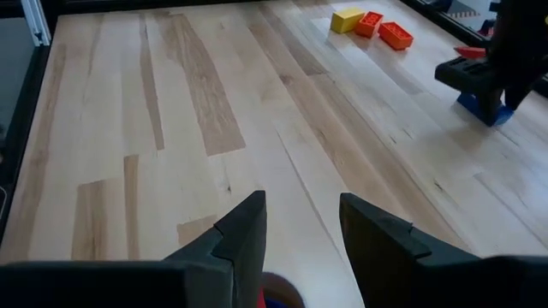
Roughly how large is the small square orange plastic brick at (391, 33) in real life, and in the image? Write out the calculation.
Physical size ≈ 6.7 cm
Edge pixels: (380, 24), (408, 46)
Apparent size = √((408 - 380)² + (46 - 24)²) = 36 px
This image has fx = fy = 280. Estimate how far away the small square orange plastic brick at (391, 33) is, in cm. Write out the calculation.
Distance = focal length × physical size / apparent size = 280 × 6.7 / 36 = 52.1 cm
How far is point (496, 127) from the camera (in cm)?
38.9
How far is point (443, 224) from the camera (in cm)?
28.0
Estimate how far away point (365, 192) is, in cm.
29.9
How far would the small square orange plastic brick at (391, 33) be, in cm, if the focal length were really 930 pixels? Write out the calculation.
Distance = focal length × physical size / apparent size = 930 × 6.7 / 36 = 173.1 cm
